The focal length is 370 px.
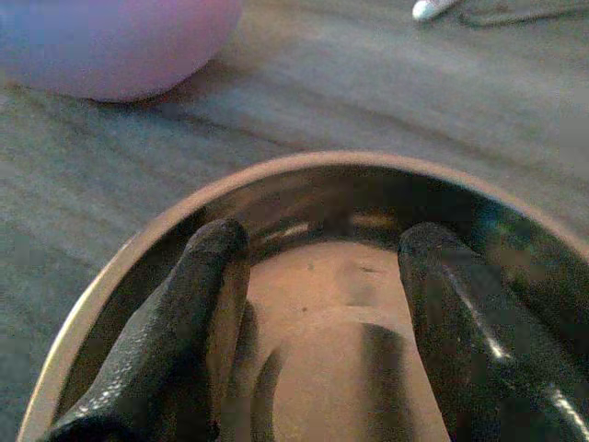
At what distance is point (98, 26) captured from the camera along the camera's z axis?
0.401ft

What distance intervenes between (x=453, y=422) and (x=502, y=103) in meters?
0.16

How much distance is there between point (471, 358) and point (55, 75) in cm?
16.2

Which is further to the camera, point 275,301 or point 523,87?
point 523,87

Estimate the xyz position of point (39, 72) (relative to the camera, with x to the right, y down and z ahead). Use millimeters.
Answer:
(-96, -54, 140)

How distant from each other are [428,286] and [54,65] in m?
0.15

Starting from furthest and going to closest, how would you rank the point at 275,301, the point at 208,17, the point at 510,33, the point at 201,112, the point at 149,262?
the point at 510,33
the point at 201,112
the point at 208,17
the point at 275,301
the point at 149,262

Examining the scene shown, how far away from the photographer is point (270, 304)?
0.12m

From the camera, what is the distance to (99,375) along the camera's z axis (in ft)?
0.18

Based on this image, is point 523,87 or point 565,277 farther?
point 523,87

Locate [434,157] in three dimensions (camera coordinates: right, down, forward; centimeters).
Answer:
(5.8, -2.4, 15.3)

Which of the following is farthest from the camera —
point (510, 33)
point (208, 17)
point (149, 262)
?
point (510, 33)

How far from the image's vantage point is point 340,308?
11.5 centimetres

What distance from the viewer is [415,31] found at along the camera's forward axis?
22.8 cm

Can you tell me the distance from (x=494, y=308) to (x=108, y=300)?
7.8 centimetres

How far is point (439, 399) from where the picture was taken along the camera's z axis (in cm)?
7.4

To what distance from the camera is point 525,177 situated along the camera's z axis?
145 mm

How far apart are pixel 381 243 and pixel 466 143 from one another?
0.07m

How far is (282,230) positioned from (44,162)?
0.10 metres

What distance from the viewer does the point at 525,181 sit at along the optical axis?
0.14 metres

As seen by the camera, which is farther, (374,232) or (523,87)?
(523,87)

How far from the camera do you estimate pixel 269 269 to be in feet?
0.41

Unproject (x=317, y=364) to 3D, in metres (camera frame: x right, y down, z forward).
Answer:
(0.007, 0.041, 0.103)
